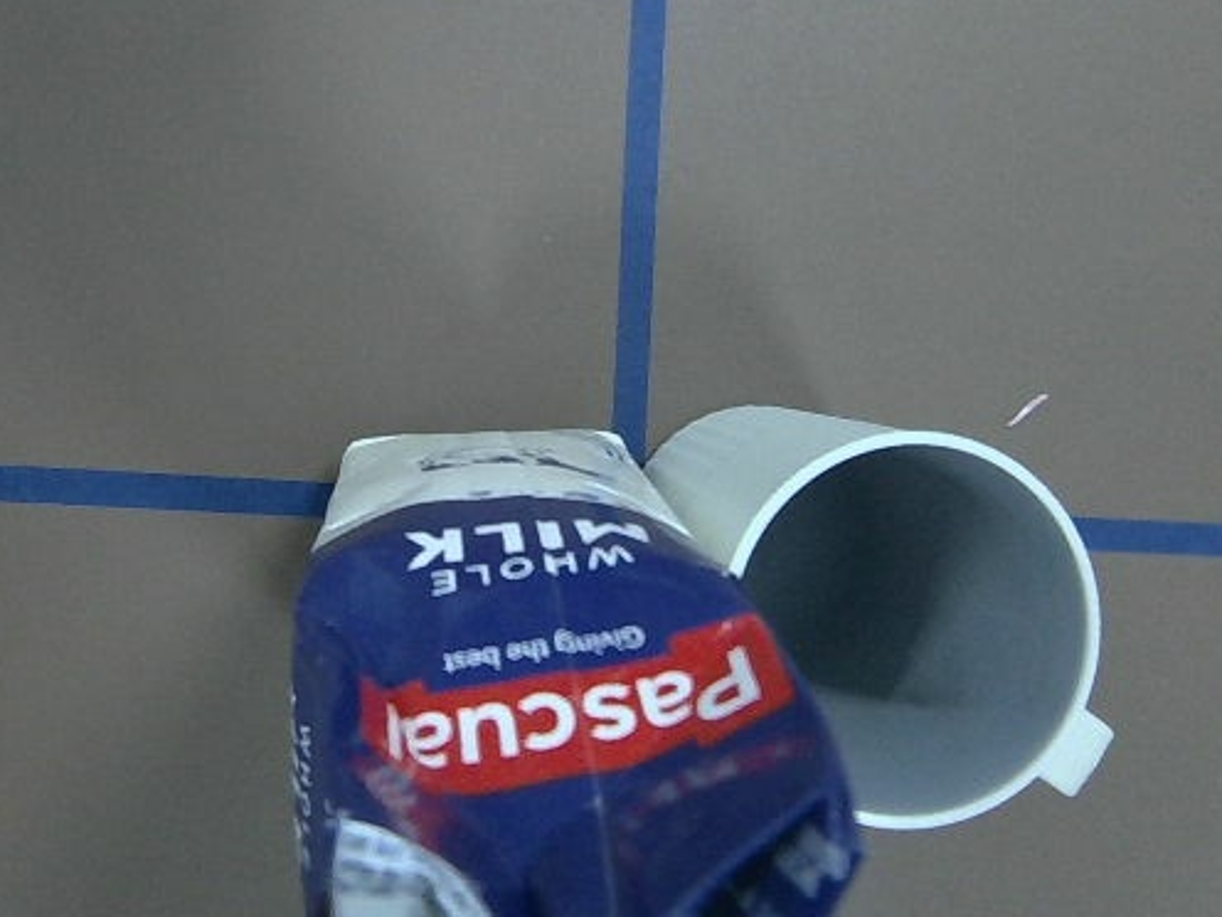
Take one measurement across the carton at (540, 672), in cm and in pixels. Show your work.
Physical size ≈ 7.6 cm
Edge pixels: (294, 672), (794, 672)
Size in pixels = 794 − 294 = 500 px
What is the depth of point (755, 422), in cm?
29.8
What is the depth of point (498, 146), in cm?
32.5
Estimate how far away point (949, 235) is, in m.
0.34
